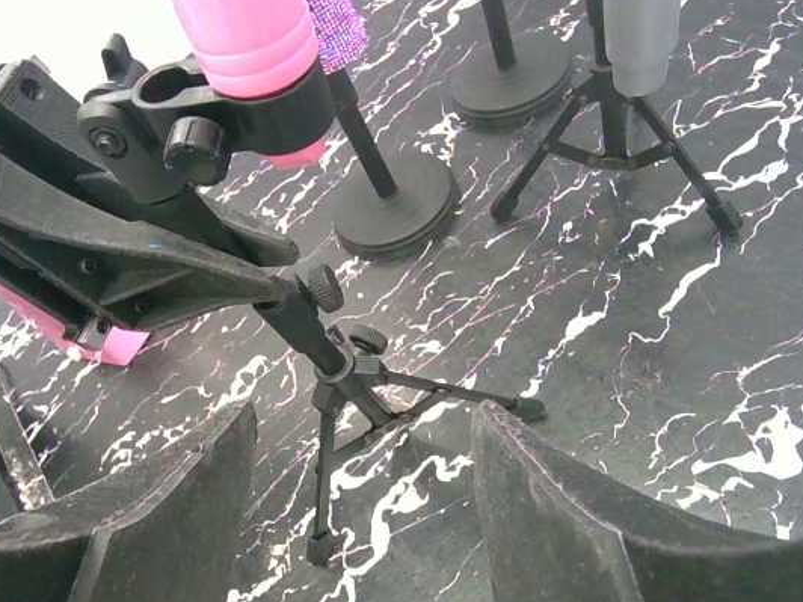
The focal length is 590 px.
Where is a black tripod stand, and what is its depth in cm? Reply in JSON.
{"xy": [599, 91], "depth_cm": 36.3}
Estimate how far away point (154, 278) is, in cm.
23.2
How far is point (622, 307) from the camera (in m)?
0.375
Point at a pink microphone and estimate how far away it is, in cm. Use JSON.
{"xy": [243, 15], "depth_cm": 14.5}
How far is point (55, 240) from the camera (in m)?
0.204
